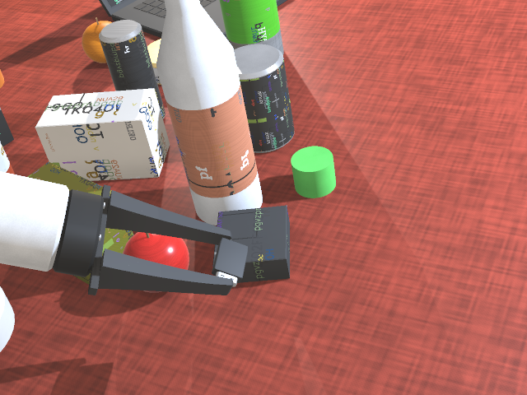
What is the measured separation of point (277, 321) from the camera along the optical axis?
2.351ft

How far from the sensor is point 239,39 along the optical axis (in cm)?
105.2

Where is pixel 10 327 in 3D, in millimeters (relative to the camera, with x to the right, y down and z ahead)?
(-246, 126, 748)

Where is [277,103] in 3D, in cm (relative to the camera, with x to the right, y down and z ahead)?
(1.6, -10.8, 88.3)

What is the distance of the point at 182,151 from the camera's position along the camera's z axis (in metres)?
0.788

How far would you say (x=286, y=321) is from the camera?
0.715 meters

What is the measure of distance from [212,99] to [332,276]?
206mm

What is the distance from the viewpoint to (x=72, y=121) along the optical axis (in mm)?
882

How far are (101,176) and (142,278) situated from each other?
1.189 feet

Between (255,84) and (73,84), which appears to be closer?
(255,84)

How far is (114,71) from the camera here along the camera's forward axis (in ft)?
3.106

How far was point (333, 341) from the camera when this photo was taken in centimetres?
68.9

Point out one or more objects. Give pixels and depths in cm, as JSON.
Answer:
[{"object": "cylinder", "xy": [314, 172], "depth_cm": 82.1}, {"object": "can", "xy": [265, 96], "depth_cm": 87.0}]

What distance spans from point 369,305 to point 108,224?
0.829ft

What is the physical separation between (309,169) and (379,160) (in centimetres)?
10.0

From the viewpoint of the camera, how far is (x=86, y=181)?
806 mm

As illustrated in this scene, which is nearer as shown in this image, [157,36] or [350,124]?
[350,124]

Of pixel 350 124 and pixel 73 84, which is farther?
pixel 73 84
